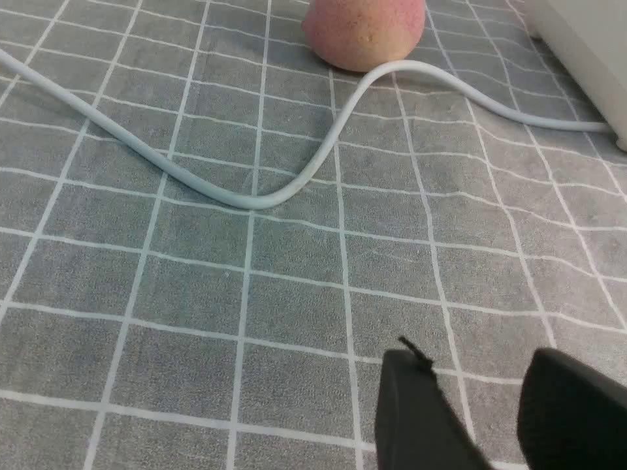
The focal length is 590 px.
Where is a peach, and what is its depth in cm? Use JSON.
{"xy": [362, 31], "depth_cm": 38.1}
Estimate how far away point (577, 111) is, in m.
0.452
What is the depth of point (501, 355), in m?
0.268
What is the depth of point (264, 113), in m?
0.362
